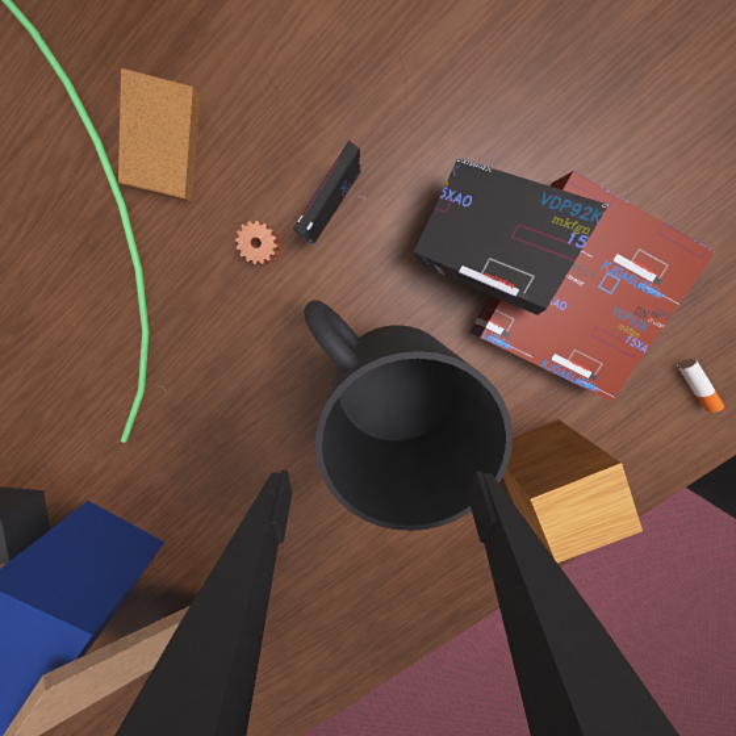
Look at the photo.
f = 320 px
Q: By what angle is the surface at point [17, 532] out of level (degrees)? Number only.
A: 90
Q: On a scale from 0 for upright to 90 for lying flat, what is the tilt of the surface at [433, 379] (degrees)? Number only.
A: 90
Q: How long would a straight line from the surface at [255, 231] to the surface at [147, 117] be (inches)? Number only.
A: 3.3
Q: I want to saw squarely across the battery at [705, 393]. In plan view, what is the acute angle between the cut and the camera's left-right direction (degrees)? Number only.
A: 39
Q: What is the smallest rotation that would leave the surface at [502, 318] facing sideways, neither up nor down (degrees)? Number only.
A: 90
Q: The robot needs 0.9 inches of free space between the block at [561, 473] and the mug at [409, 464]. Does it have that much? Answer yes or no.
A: Yes
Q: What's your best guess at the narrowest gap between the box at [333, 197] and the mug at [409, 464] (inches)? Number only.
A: 1.4
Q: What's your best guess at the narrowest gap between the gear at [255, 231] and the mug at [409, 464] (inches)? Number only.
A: 1.8
